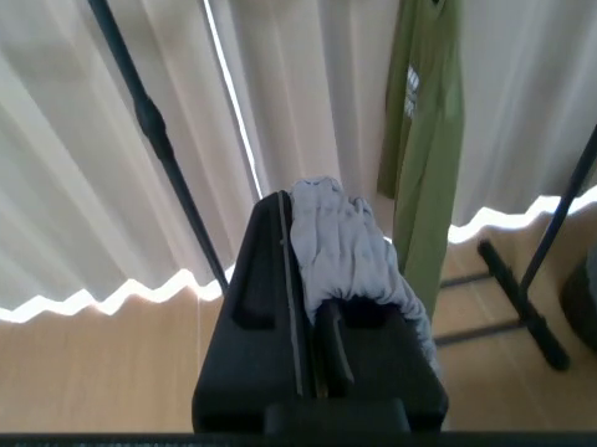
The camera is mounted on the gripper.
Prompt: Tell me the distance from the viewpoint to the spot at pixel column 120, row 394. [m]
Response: Looks like 1.103m.

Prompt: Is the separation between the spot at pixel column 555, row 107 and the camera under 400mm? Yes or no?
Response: No.

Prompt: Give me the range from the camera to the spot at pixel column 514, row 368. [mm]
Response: 1058mm, roughly.

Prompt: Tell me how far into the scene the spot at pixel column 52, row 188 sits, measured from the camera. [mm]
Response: Somewhere near 903mm.

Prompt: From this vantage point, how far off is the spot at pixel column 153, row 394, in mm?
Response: Estimated at 1094mm.

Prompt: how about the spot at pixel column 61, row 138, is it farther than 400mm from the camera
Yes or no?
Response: Yes.

